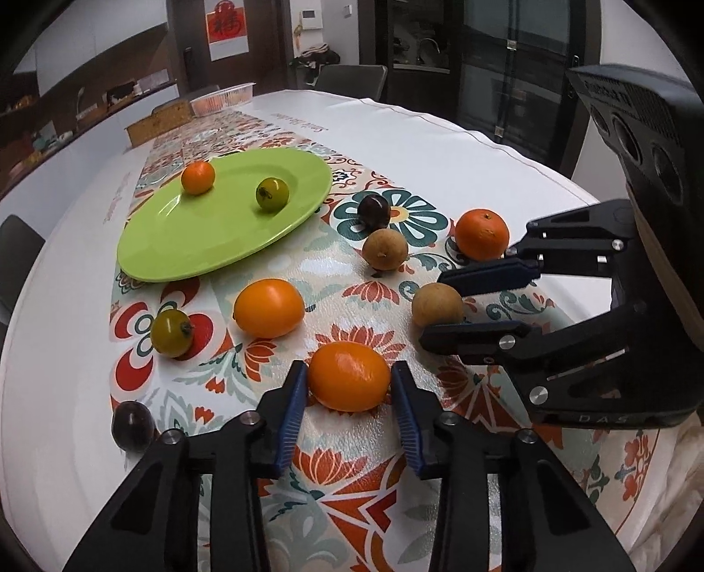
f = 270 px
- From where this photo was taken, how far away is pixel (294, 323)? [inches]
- around 5.4 in
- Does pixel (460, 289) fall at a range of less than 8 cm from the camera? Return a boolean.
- false
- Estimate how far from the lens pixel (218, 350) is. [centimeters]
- around 14.2 cm
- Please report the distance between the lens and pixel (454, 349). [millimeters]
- around 123 mm
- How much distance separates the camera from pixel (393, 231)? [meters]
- around 0.165 m
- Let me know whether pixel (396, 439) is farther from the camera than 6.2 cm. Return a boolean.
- true
